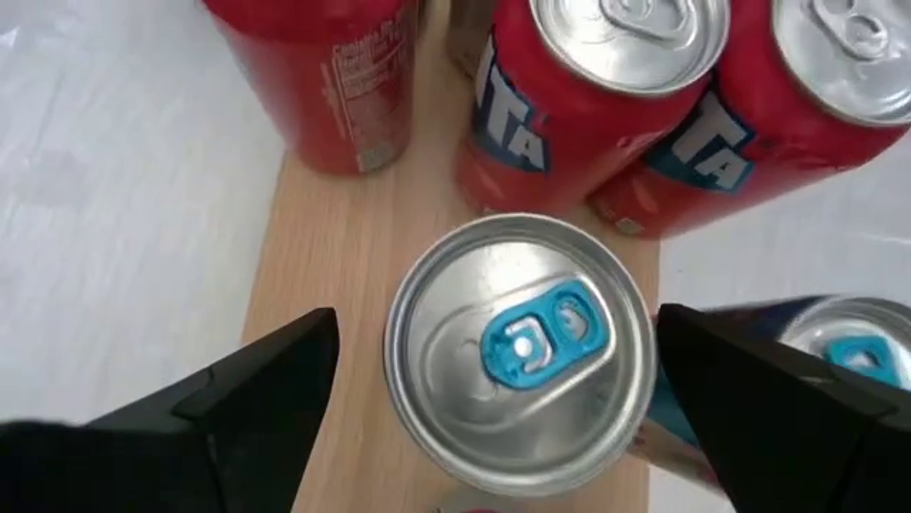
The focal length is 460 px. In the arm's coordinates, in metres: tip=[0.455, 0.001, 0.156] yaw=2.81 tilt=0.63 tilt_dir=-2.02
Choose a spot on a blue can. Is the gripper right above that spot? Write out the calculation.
Blue can: pixel (520, 349)
Where the gripper would land: (495, 336)
Error right in the picture ~ 0.004 m
Error up in the picture ~ -0.004 m
Picture right, in the arm's axes = (cos(yaw), sin(yaw)) = (cos(2.81), sin(2.81)) = (-0.946, 0.326)
Picture up, in the arm's axes = (-sin(yaw), cos(yaw)) = (-0.326, -0.946)
Move = error right * picture right + error up * picture up = 0.004 * (-0.946, 0.326) + (-0.004) * (-0.326, -0.946) = (-0.002, 0.005) m
Target = tip + move = (0.455, 0.001) + (-0.002, 0.005) = (0.453, 0.006) m
Distance to move = sqrt((-0.002)**2 + 0.005**2) = 0.005 m
Lined up (within 0.02 m)? 0.005 < 0.02, so yes
